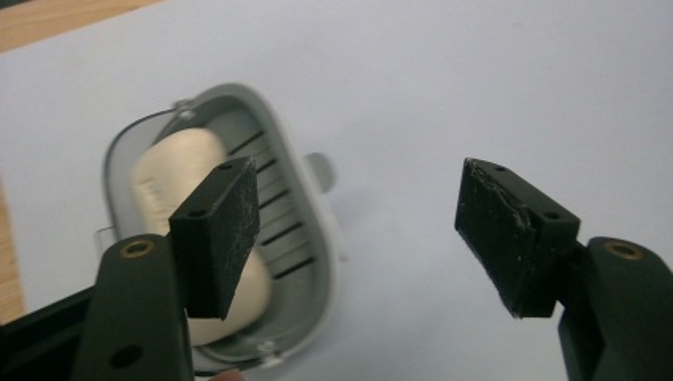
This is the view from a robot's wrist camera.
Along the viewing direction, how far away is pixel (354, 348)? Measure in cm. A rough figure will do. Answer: 18 cm
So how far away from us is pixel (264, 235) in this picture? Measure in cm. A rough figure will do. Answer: 16 cm
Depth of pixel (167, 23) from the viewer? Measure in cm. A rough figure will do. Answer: 24 cm
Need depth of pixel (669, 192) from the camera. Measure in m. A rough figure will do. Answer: 0.22 m
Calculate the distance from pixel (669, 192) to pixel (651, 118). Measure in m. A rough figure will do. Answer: 0.06 m
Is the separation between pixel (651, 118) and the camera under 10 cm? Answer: No
